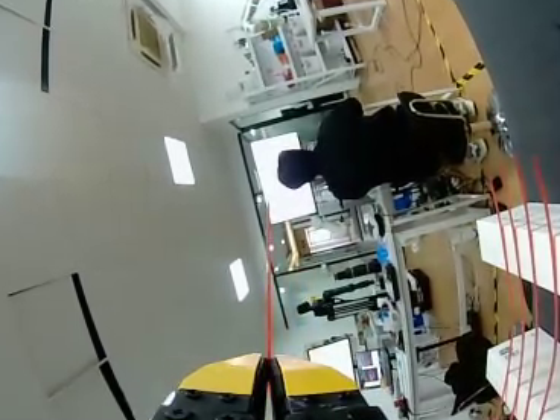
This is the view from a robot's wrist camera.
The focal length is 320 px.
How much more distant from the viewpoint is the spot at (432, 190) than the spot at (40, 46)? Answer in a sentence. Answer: Measured from the camera, the spot at (432, 190) sits behind the spot at (40, 46) by 1.02 m.
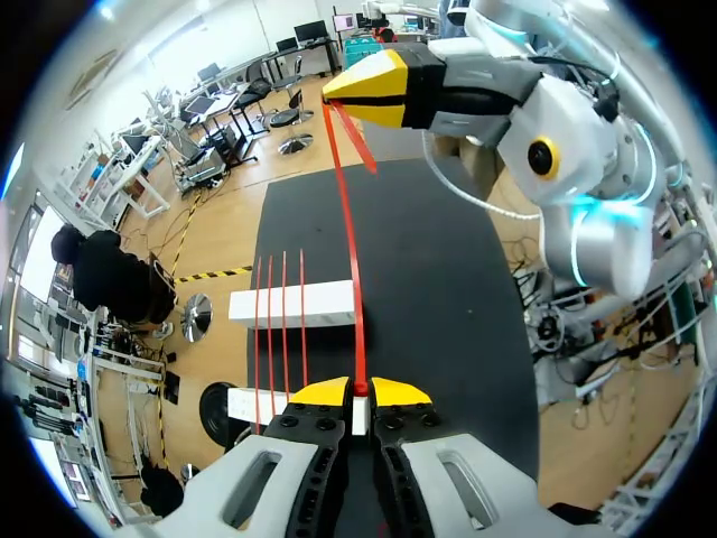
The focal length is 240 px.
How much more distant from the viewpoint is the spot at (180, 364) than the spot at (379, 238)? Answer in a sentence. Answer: Measured from the camera, the spot at (180, 364) sits behind the spot at (379, 238) by 0.70 m.
